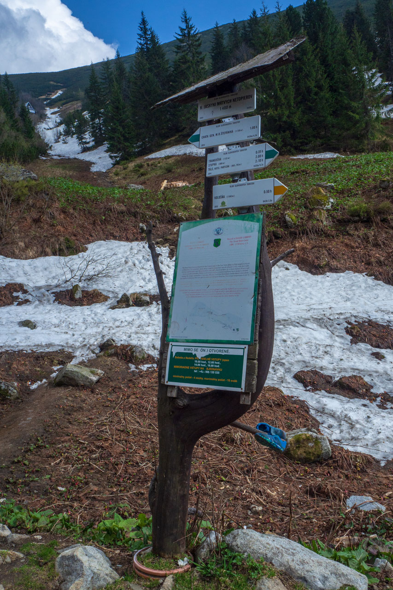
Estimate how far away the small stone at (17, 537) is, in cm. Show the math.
Opposite edges: (5, 537), (28, 538)
Physical span ≈ 18.4 cm
Span in pixels = √((28 − 5)² + (538 − 537)²) = 23 px
Focal length ≈ 360 px
Depth = focal length × physical span / span in pixels = 360 × 18.4 / 23 = 288.0 cm
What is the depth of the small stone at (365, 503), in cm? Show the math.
Opposite edges: (346, 502), (385, 506)
Physical span ≈ 38.9 cm
Span in pixels = √((385 − 346)² + (506 − 502)²) = 39 px
Depth = focal length × physical span / span in pixels = 360 × 38.9 / 39 = 359.1 cm
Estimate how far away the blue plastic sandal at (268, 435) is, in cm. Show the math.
Opposite edges: (255, 433), (286, 446)
Physical span ≈ 23.5 cm
Span in pixels = √((286 − 255)² + (446 − 433)²) = 34 px
Depth = focal length × physical span / span in pixels = 360 × 23.5 / 34 = 248.8 cm
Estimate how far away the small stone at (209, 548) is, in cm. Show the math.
Opposite edges: (218, 533), (195, 561)
Physical span ≈ 25.2 cm
Span in pixels = √((218 − 195)² + (561 − 533)²) = 36 px
Depth = focal length × physical span / span in pixels = 360 × 25.2 / 36 = 252.0 cm
